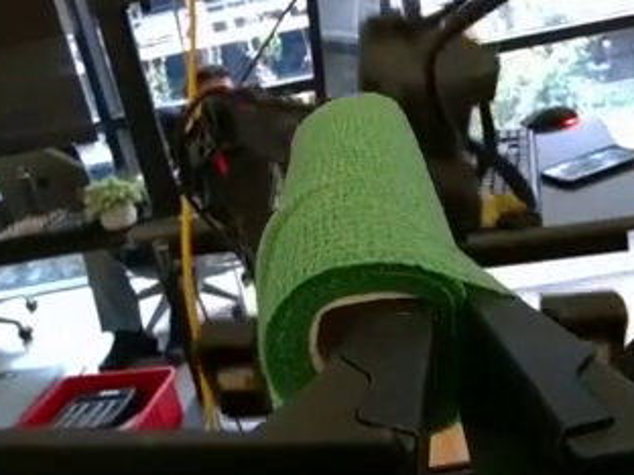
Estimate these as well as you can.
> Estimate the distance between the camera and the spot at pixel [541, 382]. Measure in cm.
6.7
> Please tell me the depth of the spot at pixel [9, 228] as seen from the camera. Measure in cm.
205.1
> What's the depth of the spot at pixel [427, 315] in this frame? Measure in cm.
8.8
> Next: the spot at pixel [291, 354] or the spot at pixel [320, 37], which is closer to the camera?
spot at pixel [291, 354]
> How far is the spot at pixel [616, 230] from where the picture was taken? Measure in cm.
85.0
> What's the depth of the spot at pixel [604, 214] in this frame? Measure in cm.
87.7
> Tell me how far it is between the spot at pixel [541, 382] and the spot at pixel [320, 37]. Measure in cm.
80.9
